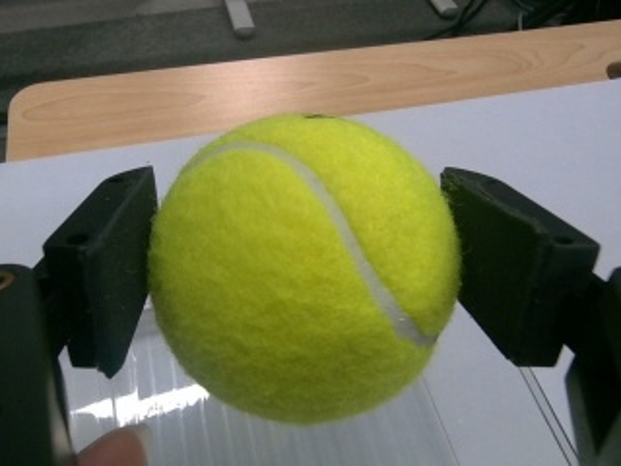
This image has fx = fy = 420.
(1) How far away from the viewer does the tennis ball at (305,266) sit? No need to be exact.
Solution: about 3 inches
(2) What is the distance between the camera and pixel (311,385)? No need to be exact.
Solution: about 3 inches
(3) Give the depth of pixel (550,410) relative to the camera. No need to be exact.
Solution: about 9 inches
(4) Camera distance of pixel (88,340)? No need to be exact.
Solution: about 3 inches
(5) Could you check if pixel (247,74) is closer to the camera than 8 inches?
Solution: no
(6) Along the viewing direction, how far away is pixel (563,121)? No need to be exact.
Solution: about 14 inches
